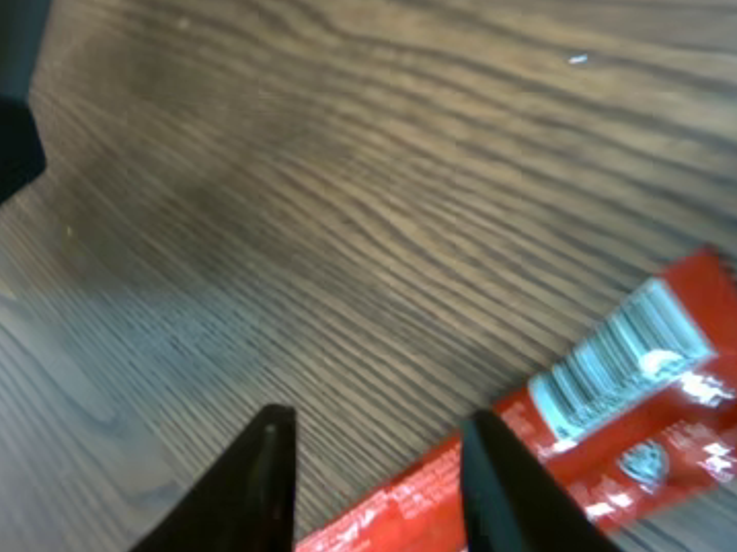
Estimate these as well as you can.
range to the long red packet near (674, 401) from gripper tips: 2 in
